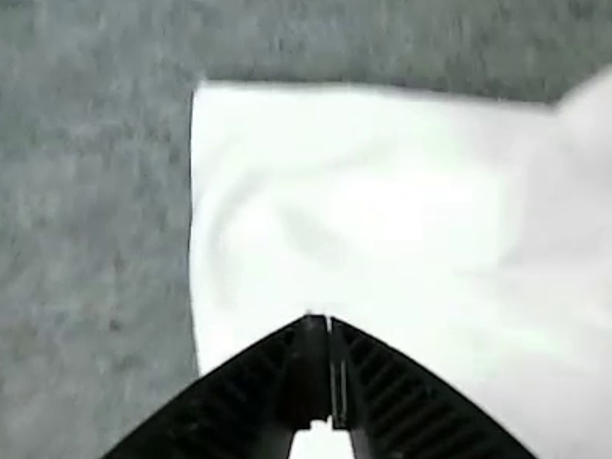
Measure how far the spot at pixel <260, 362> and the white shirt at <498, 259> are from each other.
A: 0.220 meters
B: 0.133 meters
B
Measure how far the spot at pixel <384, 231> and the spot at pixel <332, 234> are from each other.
0.017 meters
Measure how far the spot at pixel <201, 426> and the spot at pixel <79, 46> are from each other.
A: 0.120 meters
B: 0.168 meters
B
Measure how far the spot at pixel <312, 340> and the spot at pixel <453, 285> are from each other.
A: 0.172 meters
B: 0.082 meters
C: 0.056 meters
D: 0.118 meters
D
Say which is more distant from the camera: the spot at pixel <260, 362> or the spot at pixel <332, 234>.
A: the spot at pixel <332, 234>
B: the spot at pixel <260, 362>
A
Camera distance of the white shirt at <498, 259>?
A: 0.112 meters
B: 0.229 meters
B
